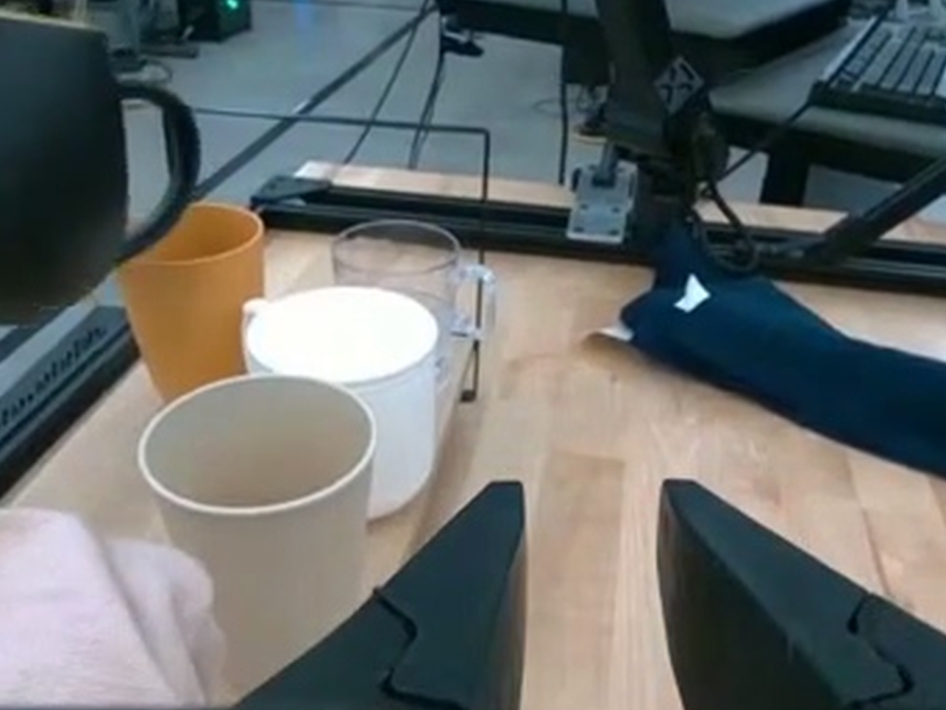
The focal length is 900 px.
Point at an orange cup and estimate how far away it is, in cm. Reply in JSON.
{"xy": [193, 277], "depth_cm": 44.6}
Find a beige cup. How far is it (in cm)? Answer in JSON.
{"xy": [257, 449], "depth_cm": 35.4}
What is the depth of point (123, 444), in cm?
49.5
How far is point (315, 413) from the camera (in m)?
0.350
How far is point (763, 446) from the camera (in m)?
0.588
